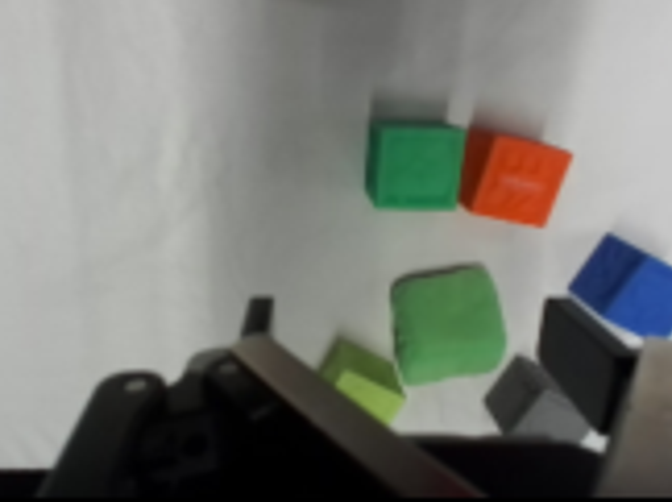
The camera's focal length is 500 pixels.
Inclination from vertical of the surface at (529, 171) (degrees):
88°
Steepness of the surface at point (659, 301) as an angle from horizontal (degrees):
4°
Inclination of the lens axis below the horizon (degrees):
70°
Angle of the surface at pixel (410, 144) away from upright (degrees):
86°
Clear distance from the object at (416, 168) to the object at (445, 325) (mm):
71 mm
